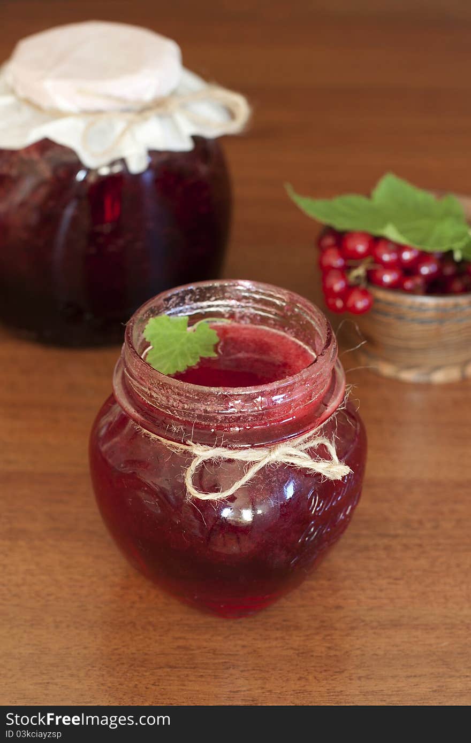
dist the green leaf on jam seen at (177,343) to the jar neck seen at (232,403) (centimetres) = 4
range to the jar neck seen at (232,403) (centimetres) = 48
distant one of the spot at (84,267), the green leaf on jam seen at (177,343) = spot at (84,267)
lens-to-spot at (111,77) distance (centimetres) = 61
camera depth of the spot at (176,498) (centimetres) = 49
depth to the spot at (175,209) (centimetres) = 64
